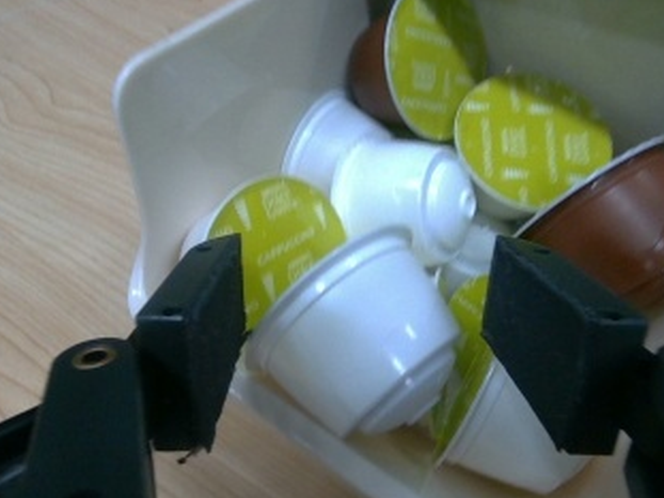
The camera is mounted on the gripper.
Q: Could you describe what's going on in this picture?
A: A pale container full of coffee-style capsules sits on a light wood-grain surface. Most of the capsules are white, with a couple of brown ones, and several show green lids with white printing. Two dark gripper fingers reach in from the bottom of the view, on either side of a white capsule.
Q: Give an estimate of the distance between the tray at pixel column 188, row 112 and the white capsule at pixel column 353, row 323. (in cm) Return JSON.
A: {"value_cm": 6.9}
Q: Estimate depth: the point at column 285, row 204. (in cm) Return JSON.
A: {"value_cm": 12.9}
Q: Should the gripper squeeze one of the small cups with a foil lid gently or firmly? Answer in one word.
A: Gently
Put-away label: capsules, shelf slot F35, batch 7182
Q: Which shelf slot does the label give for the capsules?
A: Slot F35
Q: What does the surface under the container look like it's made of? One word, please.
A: Wood
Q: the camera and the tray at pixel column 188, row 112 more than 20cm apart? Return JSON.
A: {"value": false}
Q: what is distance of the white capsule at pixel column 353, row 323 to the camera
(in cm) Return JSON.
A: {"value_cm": 9.5}
